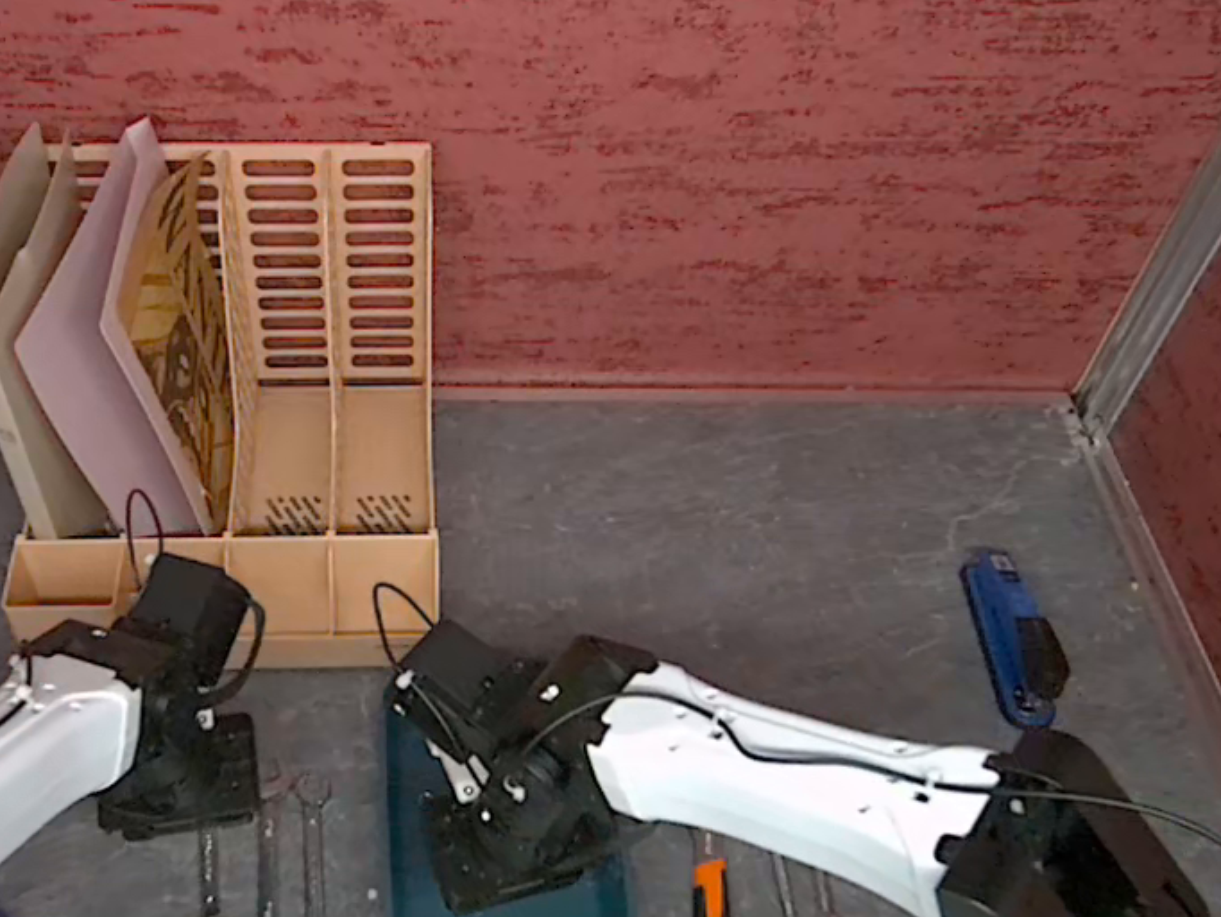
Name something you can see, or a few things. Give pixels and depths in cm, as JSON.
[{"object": "beige file folder", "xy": [51, 491], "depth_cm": 96.6}]
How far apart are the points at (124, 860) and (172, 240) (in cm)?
46.6
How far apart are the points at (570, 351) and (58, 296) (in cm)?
52.4
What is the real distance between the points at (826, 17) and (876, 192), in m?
0.183
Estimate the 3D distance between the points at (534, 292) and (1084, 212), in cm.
47.3
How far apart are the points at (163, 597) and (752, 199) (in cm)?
63.7
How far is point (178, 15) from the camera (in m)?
0.963
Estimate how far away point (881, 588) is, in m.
1.102
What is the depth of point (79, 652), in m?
0.664
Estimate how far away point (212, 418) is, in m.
1.067
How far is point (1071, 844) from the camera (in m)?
0.535
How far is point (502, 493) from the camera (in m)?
1.167
